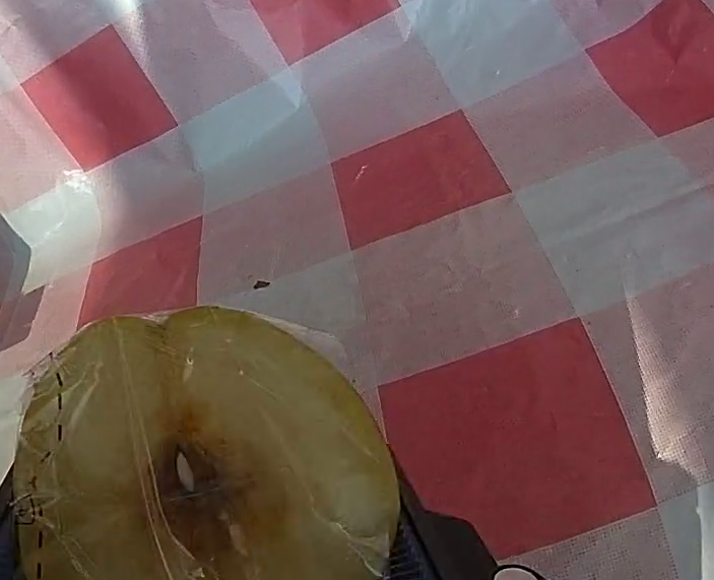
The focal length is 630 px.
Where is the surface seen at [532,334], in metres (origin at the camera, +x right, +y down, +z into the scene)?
(0.046, 0.011, 0.160)

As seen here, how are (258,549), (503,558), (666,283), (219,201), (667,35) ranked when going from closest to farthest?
(258,549), (503,558), (666,283), (667,35), (219,201)

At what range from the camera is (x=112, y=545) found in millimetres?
83

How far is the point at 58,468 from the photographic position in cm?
8.7

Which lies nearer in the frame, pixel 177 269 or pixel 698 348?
pixel 698 348

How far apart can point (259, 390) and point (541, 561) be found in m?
0.072

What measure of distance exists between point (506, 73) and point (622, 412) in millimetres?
150

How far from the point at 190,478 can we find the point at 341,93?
20.1cm

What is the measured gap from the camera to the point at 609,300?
158 mm

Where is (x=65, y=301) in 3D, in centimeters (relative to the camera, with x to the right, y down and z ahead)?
(-12.5, 0.5, 24.9)

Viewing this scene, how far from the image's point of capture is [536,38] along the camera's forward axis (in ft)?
0.766

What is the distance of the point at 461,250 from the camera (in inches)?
7.45

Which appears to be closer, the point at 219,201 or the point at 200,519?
the point at 200,519

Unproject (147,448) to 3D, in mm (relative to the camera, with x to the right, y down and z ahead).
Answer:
(-32, 25, 91)

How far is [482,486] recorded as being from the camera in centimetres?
13.6

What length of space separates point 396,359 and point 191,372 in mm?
81

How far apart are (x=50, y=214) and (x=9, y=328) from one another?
62 millimetres

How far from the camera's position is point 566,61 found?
0.227 metres

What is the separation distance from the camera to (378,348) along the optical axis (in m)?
0.174

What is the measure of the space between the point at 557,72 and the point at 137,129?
0.183 metres

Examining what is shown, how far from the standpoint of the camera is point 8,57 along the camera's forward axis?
23.8cm

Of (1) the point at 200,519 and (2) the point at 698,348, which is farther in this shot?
(2) the point at 698,348

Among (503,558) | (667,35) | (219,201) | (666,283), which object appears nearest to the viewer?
(503,558)
